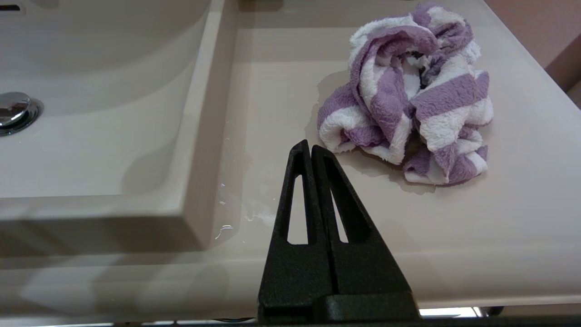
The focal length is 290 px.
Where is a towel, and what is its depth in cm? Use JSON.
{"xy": [406, 105], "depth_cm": 23.3}
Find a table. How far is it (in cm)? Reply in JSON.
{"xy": [499, 218], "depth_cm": 22.4}
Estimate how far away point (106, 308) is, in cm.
20.1
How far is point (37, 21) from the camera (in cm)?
38.3
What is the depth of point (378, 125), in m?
0.24
